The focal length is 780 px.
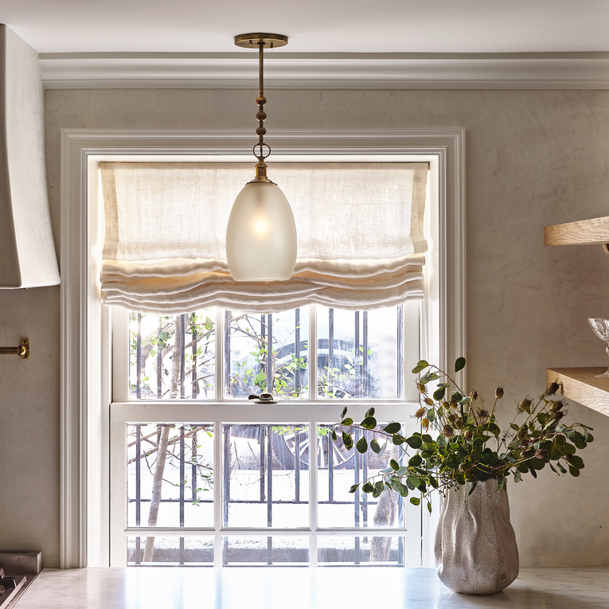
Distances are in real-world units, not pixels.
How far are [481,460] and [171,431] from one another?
97 centimetres

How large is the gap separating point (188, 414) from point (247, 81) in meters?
1.00

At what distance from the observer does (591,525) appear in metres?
2.27

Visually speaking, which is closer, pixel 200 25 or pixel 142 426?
pixel 200 25

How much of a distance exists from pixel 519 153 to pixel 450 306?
0.48m

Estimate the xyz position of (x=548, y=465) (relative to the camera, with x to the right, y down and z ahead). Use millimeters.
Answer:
(713, 472, 2303)

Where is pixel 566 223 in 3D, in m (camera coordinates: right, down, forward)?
(0.73, -0.22, 2.23)

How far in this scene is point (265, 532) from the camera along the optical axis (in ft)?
7.88

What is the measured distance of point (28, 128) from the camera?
6.87 feet

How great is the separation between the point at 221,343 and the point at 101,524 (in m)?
0.66

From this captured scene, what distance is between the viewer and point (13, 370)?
7.29 ft

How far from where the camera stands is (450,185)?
89.9 inches

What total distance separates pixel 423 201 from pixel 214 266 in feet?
2.16

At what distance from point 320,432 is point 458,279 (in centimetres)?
63

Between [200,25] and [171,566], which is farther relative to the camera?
[171,566]

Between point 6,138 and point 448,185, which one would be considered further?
point 448,185

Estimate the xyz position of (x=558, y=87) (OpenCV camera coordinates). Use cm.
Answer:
(72, -61, 229)

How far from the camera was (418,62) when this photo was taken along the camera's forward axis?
2.21m

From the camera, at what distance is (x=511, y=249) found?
2.29m

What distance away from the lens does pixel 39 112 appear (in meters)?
2.20

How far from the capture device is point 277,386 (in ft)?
7.99
